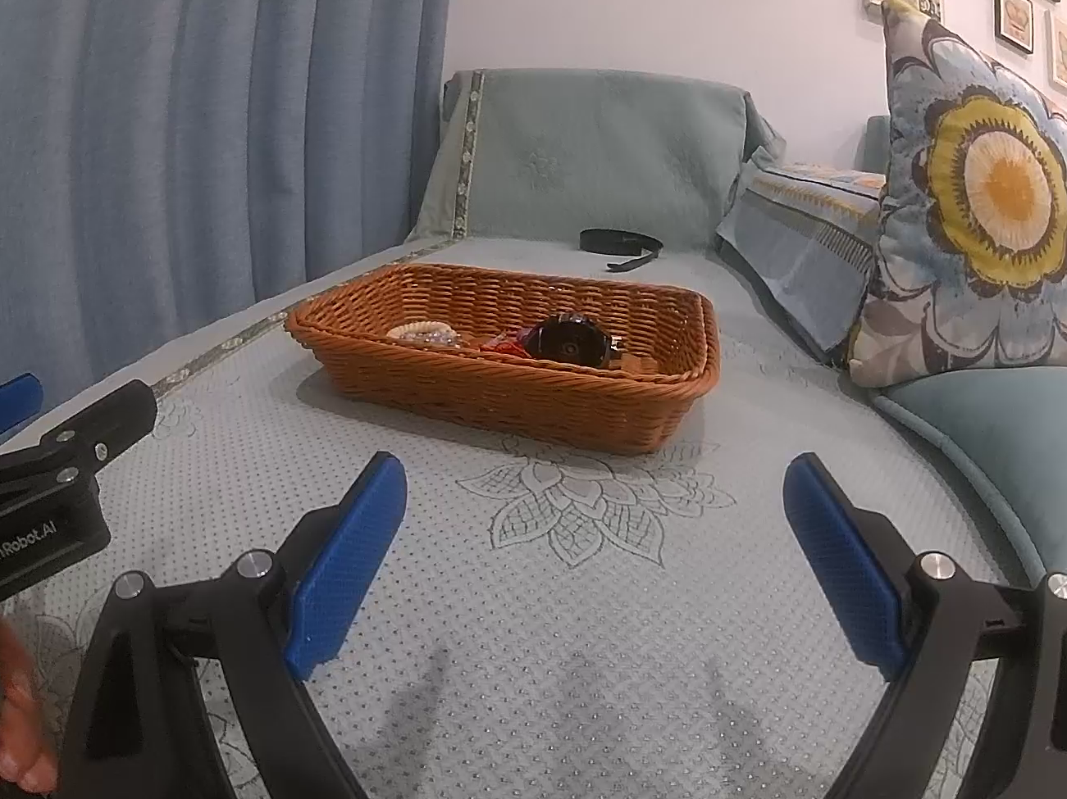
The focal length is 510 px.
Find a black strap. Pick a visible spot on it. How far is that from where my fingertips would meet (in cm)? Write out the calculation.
Where the fingertips would meet: pixel (602, 466), depth ≈ 12.9 cm
Black strap: pixel (599, 240), depth ≈ 109.4 cm
Forward = object depth − fingertip depth = 109.4 − 12.9 = 96.5 cm
Right of the fingertips ≈ 0.1 cm
Down from the fingertips ≈ -22.6 cm
Straight-line distance = √(forward² + right² + down²) = √(96.5² + 0.1² + (-22.6)²) = 99.1 cm
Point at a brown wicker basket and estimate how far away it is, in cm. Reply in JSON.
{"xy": [612, 410], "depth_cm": 28.0}
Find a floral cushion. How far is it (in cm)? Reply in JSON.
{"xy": [1022, 244], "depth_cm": 31.9}
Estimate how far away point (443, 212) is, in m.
1.21
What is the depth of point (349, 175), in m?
0.90
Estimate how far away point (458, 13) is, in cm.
125.6
